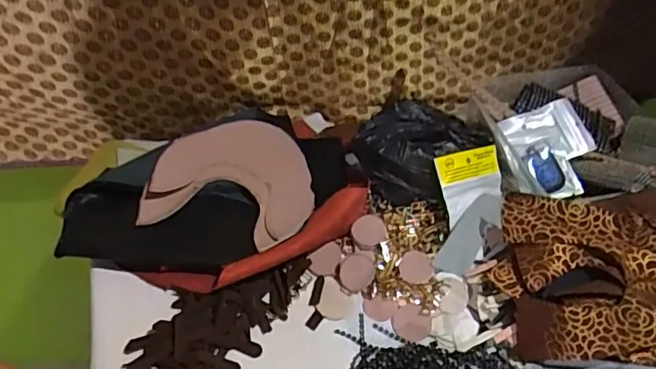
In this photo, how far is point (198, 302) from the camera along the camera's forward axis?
494 millimetres

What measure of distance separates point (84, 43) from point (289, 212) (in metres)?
0.286

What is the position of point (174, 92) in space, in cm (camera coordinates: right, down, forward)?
(-18.3, -10.9, 64.4)

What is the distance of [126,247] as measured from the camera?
51.3 centimetres

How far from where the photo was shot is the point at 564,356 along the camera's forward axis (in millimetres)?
453

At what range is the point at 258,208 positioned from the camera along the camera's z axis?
1.856ft

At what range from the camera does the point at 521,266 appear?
1.664 feet

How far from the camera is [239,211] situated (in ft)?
1.845

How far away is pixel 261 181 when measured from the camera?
590 mm

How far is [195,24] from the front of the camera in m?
0.577

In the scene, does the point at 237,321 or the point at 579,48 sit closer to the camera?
the point at 237,321

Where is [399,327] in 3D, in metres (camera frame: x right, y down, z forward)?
(0.068, 0.135, 0.510)

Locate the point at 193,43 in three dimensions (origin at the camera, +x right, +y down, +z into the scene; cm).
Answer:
(-14.8, -15.5, 59.2)

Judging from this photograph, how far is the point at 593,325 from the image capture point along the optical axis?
45.2cm

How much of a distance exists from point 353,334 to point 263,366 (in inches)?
3.45

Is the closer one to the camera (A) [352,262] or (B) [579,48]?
(A) [352,262]

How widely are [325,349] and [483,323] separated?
0.154 m

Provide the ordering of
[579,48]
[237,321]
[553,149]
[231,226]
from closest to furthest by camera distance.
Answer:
[237,321] < [231,226] < [553,149] < [579,48]

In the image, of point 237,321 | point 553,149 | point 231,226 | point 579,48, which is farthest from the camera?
point 579,48

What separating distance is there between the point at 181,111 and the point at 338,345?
355 millimetres

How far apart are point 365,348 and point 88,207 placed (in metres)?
0.309

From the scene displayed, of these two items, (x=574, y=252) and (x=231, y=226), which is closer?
(x=574, y=252)

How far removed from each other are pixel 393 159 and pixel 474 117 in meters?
0.192
